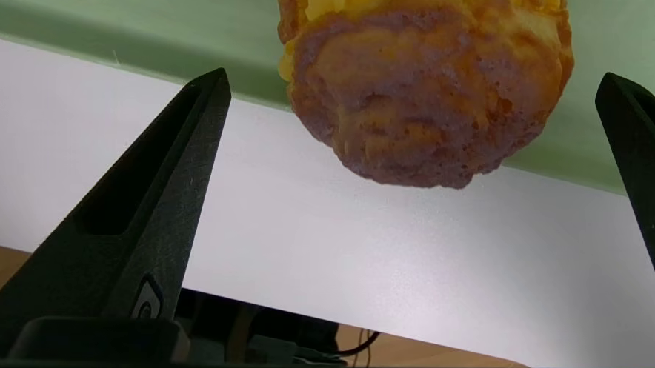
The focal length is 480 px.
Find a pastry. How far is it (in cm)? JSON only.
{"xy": [421, 43], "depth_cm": 9.6}
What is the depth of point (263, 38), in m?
0.160
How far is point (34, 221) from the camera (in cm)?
22.4
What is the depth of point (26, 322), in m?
0.063
